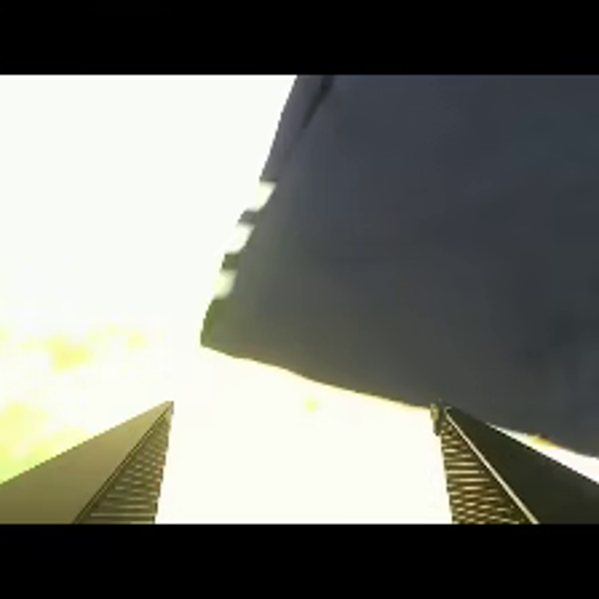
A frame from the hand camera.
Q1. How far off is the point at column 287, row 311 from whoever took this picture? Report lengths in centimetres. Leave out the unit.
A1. 28.6

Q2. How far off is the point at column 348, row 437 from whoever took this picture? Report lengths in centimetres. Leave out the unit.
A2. 31.0

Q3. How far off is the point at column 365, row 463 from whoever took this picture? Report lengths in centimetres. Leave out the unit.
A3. 31.5

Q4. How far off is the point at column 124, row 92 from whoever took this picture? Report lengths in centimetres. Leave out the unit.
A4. 25.8

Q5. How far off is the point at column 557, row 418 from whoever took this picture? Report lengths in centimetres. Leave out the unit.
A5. 35.0

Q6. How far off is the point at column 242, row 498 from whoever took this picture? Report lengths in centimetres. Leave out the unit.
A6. 29.1

